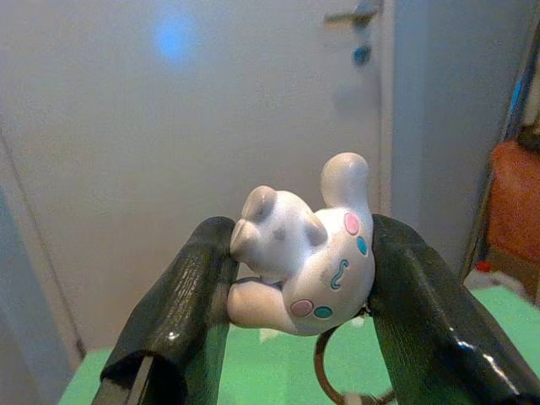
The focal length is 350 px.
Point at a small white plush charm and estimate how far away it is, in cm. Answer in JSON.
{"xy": [312, 257], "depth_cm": 8.1}
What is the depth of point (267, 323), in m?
0.08
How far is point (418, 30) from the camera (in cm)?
86.0
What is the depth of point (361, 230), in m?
0.09
